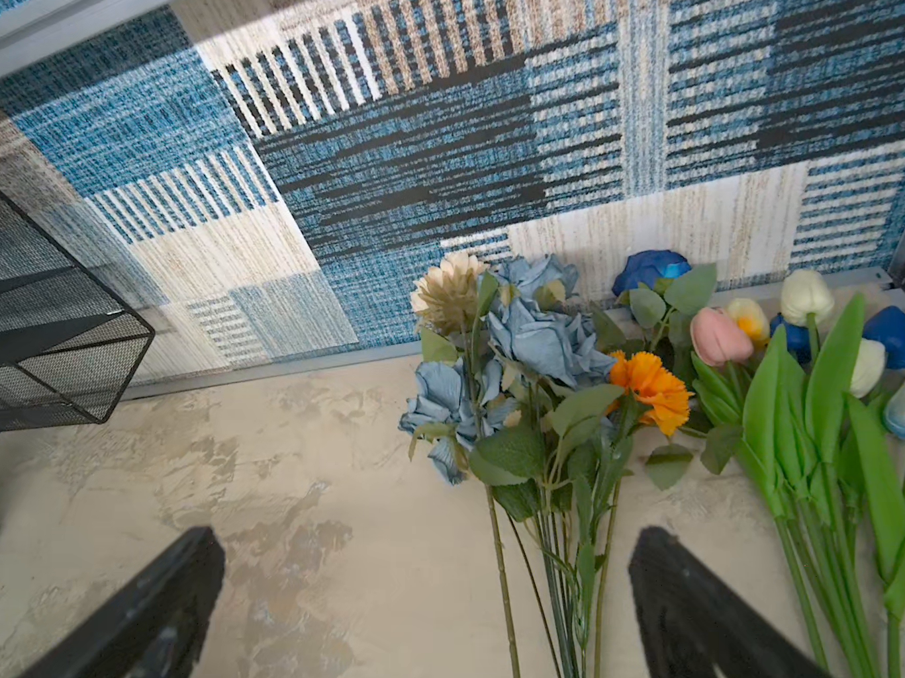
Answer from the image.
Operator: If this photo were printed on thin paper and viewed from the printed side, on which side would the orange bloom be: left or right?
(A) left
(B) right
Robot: B
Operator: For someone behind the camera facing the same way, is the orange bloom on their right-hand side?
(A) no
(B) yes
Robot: B
